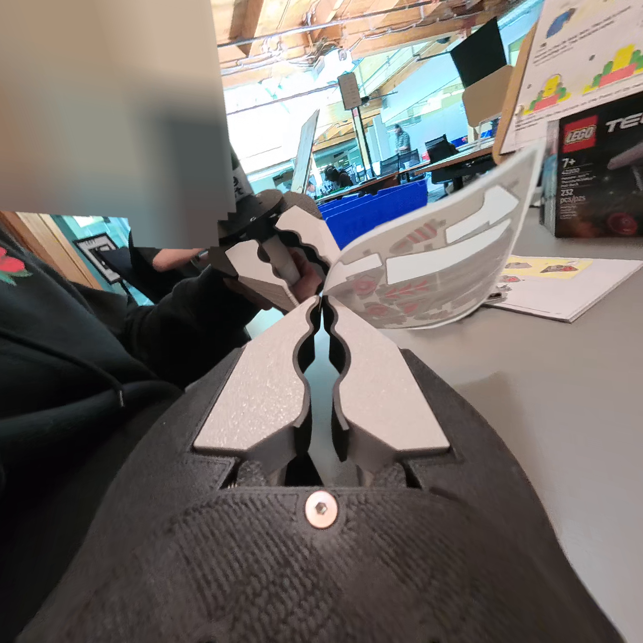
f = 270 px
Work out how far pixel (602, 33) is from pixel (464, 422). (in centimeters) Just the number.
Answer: 64.0
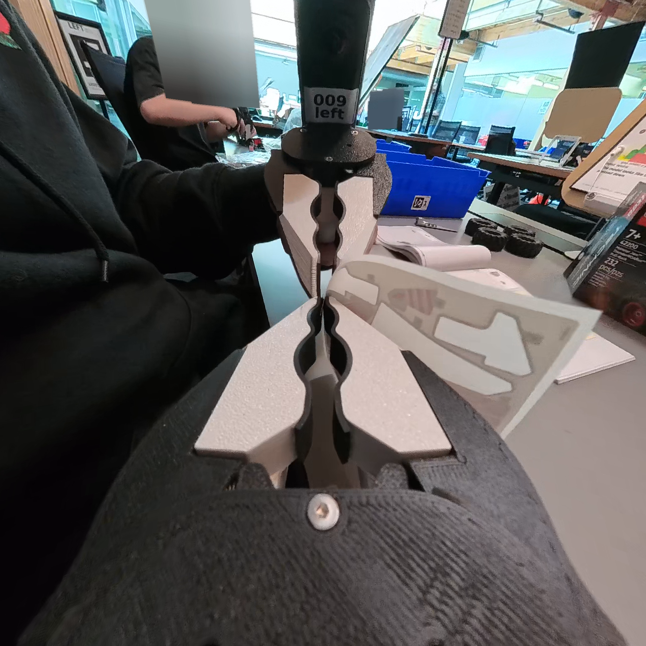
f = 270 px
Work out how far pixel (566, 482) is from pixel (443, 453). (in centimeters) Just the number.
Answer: 17.2
